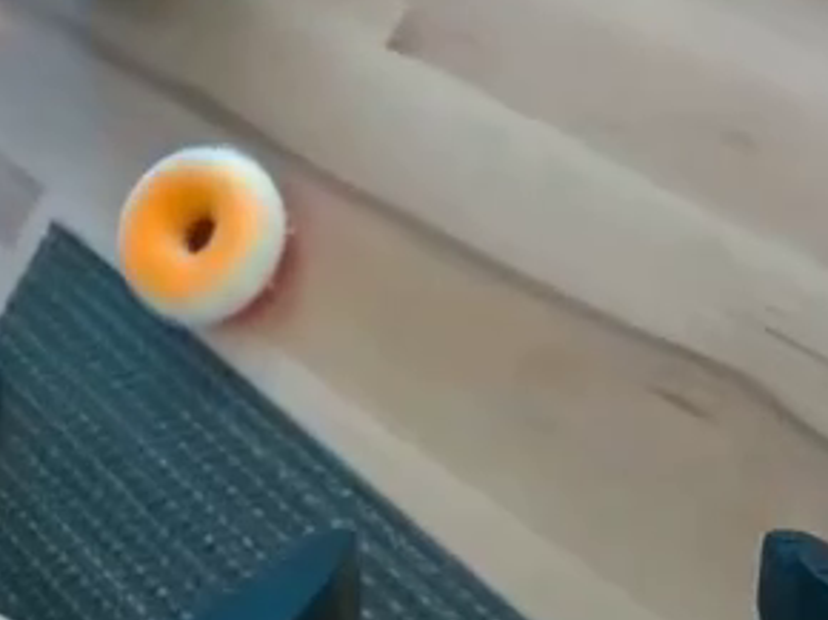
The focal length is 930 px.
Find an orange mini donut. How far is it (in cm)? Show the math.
Location: (201, 232)
Endpoints: (139, 297), (265, 171)
Size in pixels = √((265 − 139)² + (297 − 171)²) = 178 px
Actual size ≈ 4.8 cm
Depth = focal length × actual size / size in pixels = 930 × 4.8 / 178 = 25.1 cm
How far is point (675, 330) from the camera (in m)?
0.225
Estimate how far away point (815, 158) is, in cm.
21.9
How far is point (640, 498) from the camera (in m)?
0.222
